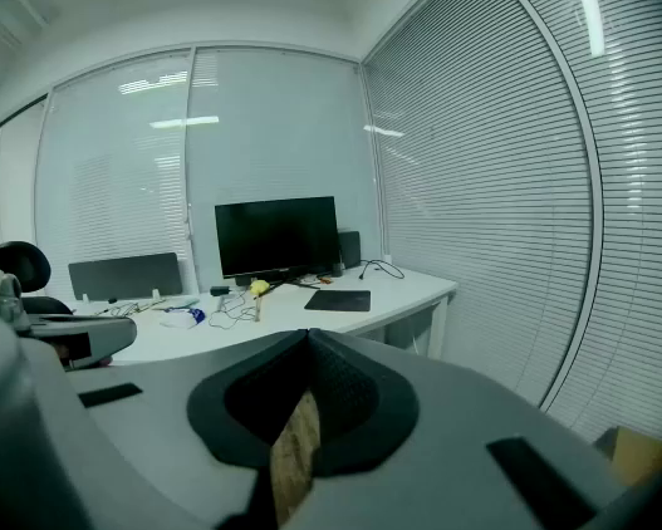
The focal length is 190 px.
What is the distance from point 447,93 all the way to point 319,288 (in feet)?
3.889

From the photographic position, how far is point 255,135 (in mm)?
887

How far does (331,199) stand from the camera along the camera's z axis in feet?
3.104

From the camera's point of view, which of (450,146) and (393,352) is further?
(450,146)

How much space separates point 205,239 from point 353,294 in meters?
0.825

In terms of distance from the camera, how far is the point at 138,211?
696 mm

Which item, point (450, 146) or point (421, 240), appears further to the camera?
point (421, 240)

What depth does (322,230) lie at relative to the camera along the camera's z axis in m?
0.955

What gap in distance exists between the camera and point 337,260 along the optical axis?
1008 mm

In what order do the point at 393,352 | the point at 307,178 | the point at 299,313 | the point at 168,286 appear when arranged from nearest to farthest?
the point at 393,352 → the point at 299,313 → the point at 168,286 → the point at 307,178

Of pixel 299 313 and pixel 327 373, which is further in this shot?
pixel 299 313

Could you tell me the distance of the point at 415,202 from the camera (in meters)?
1.053

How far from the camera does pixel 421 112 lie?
0.816 meters

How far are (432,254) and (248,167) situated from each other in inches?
45.46

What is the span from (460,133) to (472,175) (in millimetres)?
210

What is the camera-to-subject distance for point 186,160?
2.502 feet

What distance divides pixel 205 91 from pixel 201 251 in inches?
38.76

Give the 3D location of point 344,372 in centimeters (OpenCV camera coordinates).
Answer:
(0.7, 4.7, 7.8)

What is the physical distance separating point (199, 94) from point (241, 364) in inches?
55.41

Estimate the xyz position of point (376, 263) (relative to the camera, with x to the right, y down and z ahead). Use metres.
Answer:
(0.326, -0.011, 1.359)

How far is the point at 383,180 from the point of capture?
1246 mm

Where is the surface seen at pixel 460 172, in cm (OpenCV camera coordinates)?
(62.9, -41.9, 75.5)

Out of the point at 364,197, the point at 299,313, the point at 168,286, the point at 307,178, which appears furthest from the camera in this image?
the point at 364,197
